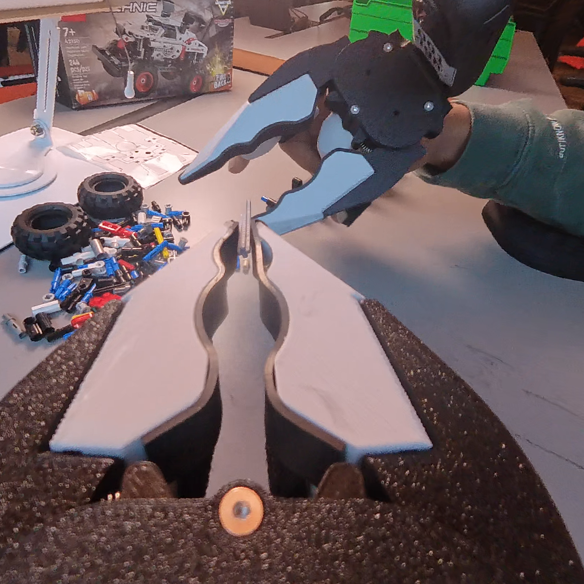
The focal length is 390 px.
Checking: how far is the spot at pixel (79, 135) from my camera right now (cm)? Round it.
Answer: 42 cm
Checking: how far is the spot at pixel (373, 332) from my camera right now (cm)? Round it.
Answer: 9 cm
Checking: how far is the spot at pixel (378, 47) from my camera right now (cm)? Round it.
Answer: 23 cm
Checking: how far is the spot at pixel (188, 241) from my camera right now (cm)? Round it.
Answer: 33 cm
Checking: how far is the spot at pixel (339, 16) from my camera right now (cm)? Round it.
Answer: 115 cm
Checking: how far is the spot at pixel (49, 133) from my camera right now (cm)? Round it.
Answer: 38 cm
